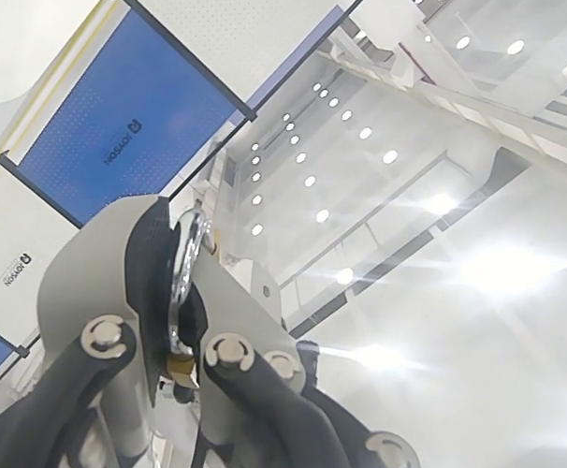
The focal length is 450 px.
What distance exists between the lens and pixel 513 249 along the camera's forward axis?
6363mm

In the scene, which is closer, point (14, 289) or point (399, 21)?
point (14, 289)

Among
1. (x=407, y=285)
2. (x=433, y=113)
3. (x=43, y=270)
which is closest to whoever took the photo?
(x=43, y=270)

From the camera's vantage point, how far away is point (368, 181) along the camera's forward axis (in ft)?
26.328

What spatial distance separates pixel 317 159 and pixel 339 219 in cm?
144.0

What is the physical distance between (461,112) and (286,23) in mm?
5109

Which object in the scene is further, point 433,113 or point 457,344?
point 433,113

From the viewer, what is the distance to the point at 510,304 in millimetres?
6137

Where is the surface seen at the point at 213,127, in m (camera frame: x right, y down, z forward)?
(-0.488, -0.754, 3.174)

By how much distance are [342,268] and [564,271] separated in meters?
2.984

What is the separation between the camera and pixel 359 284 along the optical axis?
7.510 meters

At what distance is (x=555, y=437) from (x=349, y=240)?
370.8 cm

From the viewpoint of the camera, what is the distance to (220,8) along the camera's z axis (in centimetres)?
285.8

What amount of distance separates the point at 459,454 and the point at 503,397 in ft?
2.794

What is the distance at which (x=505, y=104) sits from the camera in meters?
7.034

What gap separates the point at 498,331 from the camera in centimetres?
607.8

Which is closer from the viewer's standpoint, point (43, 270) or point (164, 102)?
point (164, 102)

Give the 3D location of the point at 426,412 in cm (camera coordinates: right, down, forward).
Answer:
(181.6, 229.3, 611.4)

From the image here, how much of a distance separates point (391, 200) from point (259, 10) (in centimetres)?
513.5

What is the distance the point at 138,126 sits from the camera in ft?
10.297

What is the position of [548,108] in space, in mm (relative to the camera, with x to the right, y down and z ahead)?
(3395, -1622, 6478)

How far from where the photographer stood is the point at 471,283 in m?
6.524

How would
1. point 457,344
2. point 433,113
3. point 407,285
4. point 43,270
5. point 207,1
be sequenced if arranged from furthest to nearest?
point 433,113 > point 407,285 > point 457,344 > point 43,270 > point 207,1
